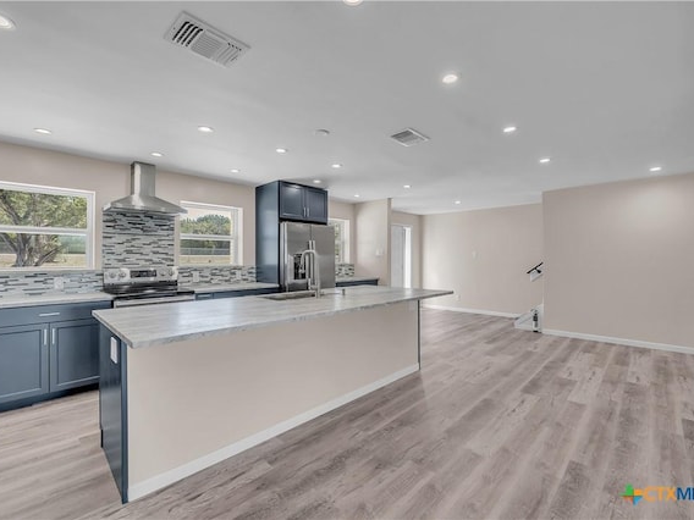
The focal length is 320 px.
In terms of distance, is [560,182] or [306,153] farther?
[560,182]

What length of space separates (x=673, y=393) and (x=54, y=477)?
16.2 feet

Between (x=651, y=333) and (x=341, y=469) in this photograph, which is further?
(x=651, y=333)

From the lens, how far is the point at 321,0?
1.44 metres

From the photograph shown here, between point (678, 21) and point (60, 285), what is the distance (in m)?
5.14

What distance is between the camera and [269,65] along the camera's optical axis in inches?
74.9

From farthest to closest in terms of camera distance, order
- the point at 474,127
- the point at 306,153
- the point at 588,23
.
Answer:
1. the point at 306,153
2. the point at 474,127
3. the point at 588,23

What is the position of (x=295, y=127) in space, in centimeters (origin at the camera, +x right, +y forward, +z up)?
(-46, 282, 117)

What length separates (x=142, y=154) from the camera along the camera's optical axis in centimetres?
344

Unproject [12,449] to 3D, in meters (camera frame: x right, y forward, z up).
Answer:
(-2.24, 2.07, -1.27)

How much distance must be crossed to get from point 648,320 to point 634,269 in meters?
0.74

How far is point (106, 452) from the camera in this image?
1.97m

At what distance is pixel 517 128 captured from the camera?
9.58 ft

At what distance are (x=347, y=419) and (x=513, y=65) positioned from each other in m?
2.67

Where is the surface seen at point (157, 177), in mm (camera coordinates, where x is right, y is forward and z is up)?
(-2452, 4056, 1063)

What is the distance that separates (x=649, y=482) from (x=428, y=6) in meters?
2.79

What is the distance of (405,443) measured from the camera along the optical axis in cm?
222

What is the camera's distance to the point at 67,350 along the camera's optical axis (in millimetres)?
2879

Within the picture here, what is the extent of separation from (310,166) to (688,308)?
17.5 feet

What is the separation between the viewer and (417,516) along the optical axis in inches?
62.7

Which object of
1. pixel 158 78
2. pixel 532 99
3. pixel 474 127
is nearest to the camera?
pixel 158 78

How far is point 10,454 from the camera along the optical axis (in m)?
2.02
